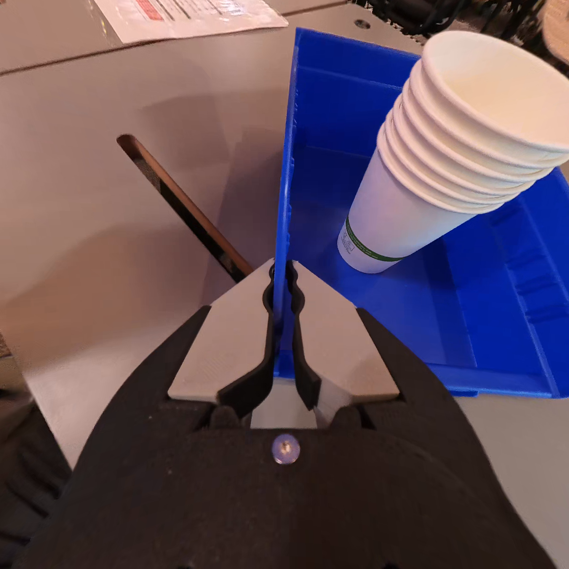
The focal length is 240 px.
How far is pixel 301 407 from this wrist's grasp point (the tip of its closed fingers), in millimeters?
115

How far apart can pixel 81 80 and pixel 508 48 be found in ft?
1.400

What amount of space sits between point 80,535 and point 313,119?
331 millimetres

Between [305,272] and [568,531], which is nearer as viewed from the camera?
[305,272]

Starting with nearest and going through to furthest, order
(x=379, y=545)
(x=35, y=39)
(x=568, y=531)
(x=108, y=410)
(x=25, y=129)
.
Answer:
1. (x=379, y=545)
2. (x=108, y=410)
3. (x=568, y=531)
4. (x=25, y=129)
5. (x=35, y=39)

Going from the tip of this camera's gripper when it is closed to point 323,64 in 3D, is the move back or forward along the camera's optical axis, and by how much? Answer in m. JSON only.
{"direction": "forward", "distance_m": 0.077}

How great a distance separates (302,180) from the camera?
275mm

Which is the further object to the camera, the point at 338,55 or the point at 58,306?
the point at 338,55

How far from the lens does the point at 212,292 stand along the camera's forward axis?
8.35 inches

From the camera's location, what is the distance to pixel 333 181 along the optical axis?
28.1 centimetres

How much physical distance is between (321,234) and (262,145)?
14.7cm

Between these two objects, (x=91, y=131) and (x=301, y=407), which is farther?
(x=91, y=131)

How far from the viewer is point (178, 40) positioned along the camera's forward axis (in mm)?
359

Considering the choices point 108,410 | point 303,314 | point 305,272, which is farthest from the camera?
point 305,272

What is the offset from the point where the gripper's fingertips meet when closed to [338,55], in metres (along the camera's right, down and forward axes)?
(0.051, -0.199, 0.071)

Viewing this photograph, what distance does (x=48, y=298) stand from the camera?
0.623 ft

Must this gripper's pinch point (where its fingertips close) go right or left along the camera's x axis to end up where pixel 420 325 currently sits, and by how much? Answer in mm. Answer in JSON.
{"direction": "right", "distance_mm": 127}

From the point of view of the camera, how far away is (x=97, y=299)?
19.6 centimetres

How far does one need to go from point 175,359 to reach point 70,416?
0.158 metres

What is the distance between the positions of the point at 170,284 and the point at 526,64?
0.875 feet

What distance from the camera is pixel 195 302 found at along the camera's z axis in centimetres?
20.6

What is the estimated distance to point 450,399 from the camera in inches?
2.48

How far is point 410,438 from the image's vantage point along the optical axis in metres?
0.055

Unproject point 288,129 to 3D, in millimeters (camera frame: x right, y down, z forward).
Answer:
(3, -97, 150)

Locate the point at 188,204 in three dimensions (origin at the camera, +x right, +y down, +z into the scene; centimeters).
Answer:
(-10.0, -8.3, 24.7)

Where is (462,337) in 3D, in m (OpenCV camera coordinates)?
(0.167, 0.049, 0.223)

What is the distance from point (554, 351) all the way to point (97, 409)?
31.9 cm
